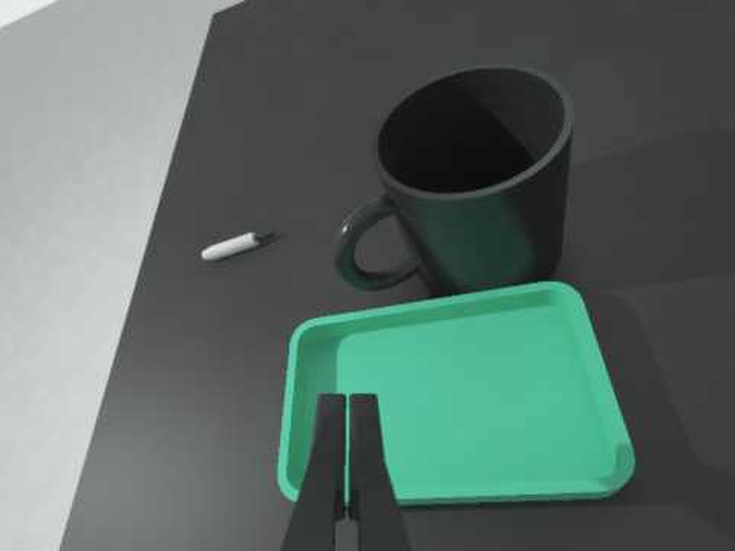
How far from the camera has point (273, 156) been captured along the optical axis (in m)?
0.35

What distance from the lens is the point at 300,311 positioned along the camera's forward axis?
26.0 centimetres

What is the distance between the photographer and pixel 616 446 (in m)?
0.16

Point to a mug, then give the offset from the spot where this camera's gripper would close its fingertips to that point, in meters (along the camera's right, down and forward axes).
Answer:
(466, 153), offset (0.060, -0.108, 0.103)

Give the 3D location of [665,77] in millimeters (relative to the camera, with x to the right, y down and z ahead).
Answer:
(183, -122, 274)

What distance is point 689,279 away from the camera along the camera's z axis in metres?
0.20

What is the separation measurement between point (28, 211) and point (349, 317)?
2.30 meters

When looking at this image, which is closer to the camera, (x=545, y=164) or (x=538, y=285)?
(x=545, y=164)

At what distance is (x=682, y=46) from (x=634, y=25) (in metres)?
0.04

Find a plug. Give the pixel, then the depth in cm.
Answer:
[235, 245], 29.8 cm

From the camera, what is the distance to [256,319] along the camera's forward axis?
26.7cm

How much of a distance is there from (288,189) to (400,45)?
0.18m

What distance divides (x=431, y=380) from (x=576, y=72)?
0.24 meters

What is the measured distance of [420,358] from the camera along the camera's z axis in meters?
0.22

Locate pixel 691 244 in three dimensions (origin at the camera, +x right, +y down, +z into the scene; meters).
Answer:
(0.154, -0.015, 0.212)

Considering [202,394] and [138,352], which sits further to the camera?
[138,352]

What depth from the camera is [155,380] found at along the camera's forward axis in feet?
0.87

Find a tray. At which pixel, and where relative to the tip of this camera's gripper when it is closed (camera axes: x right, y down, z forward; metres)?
(467, 397), offset (0.052, 0.014, 0.063)

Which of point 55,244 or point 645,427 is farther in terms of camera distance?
point 55,244

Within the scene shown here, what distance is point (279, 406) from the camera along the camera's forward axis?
0.23 metres
